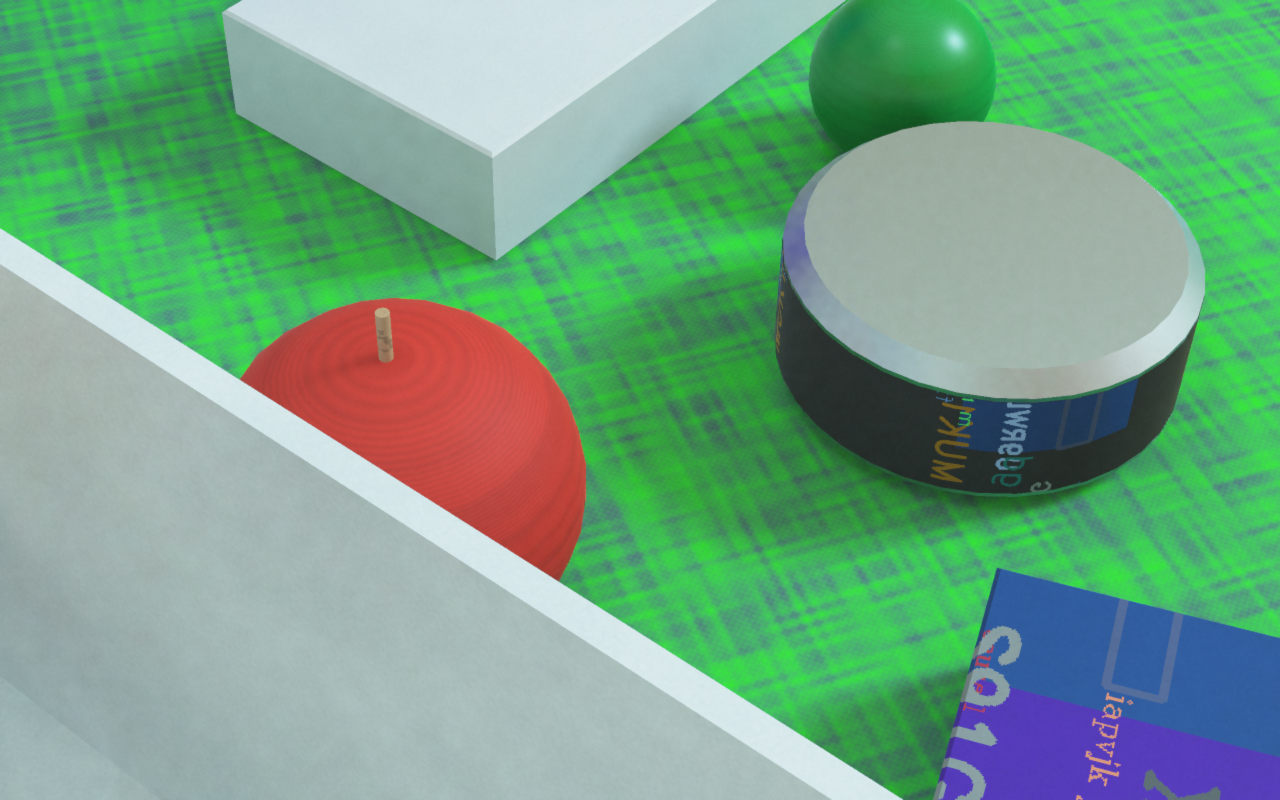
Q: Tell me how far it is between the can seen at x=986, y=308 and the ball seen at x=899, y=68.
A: 7.9 centimeters
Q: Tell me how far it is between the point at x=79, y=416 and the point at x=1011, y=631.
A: 16.1 centimeters
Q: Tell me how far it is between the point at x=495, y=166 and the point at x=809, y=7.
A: 11.8 centimeters
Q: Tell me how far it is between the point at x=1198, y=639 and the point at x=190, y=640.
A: 16.9 centimeters
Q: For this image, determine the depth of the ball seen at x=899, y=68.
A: 47.2 centimeters
